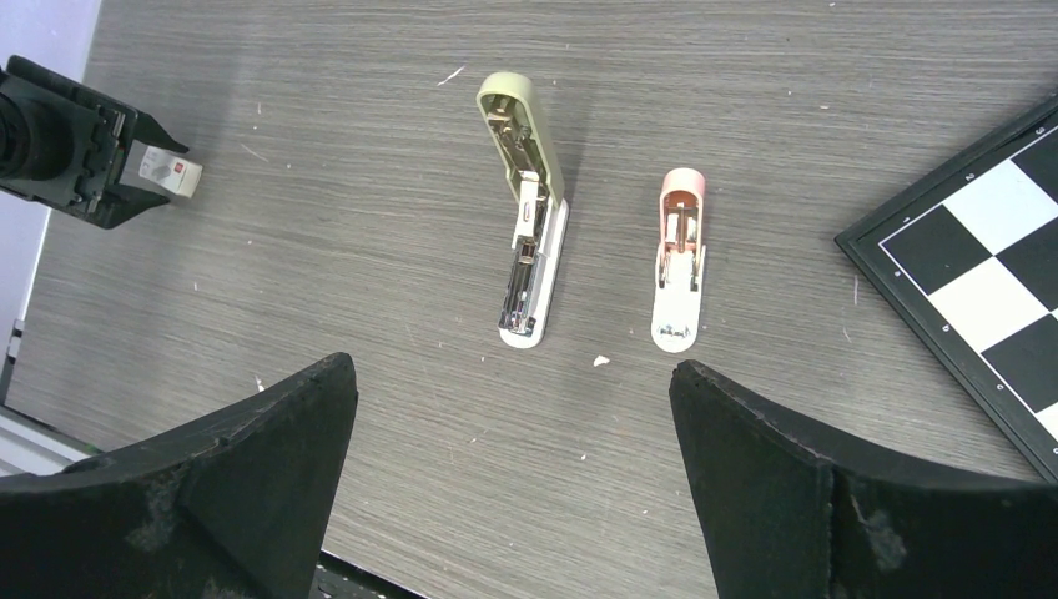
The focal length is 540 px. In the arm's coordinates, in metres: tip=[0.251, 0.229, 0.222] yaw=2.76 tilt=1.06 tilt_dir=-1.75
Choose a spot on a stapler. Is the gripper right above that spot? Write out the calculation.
Stapler: pixel (508, 102)
Spot straight below the gripper: (628, 380)
Error right in the picture ≈ -0.038 m
Error up in the picture ≈ 0.137 m
Picture right, in the arm's axes = (cos(yaw), sin(yaw)) = (cos(2.76), sin(2.76)) = (-0.928, 0.372)
Picture up, in the arm's axes = (-sin(yaw), cos(yaw)) = (-0.372, -0.928)
Move = error right * picture right + error up * picture up = -0.038 * (-0.928, 0.372) + 0.137 * (-0.372, -0.928) = (-0.016, -0.141) m
New position = tip + move = (0.251, 0.229) + (-0.016, -0.141) = (0.235, 0.088) m
Length of the move = sqrt((-0.016)^2 + (-0.141)^2) = 0.142 m
Lined up (within 0.02 m)? 0.142 >= 0.02, so no
